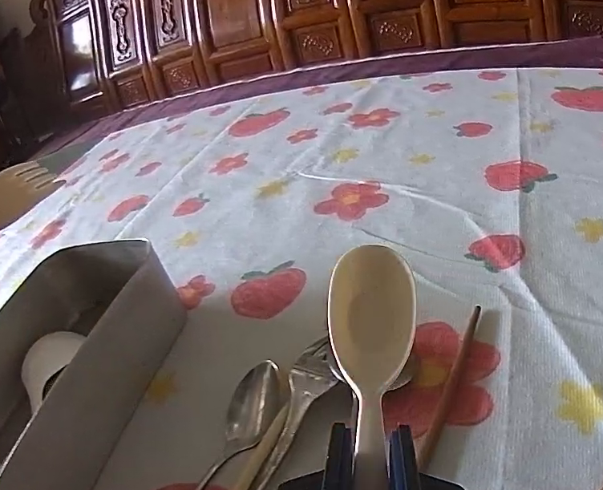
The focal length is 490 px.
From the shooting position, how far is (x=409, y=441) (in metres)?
0.105

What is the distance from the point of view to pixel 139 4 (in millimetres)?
1471

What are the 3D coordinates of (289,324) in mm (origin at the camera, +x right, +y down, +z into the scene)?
(-7, 45, 277)

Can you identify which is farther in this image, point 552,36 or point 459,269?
point 552,36

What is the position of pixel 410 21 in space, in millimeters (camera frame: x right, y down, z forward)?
(258, -581, 1154)

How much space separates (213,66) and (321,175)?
46.22 inches

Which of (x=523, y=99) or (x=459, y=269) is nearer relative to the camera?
(x=459, y=269)

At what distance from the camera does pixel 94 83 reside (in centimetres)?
167.5

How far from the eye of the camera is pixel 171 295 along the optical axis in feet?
0.978

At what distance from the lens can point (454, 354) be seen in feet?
0.736

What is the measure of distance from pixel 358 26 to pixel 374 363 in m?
1.237

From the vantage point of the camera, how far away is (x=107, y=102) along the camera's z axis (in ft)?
5.516

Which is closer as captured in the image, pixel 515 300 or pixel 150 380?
pixel 515 300

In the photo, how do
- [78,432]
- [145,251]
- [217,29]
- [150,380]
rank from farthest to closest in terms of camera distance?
1. [217,29]
2. [145,251]
3. [150,380]
4. [78,432]

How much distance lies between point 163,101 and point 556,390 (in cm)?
151.5

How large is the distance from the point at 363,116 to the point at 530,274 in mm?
315

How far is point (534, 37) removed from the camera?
3.386 feet

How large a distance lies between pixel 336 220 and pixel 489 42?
981 mm

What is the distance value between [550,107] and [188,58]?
1282 millimetres

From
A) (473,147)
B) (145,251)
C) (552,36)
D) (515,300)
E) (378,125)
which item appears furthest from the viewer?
(552,36)

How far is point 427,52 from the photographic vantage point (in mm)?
1110

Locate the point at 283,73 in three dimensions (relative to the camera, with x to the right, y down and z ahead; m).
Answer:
(-0.058, -0.463, 1.278)

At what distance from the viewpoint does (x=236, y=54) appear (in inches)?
55.07
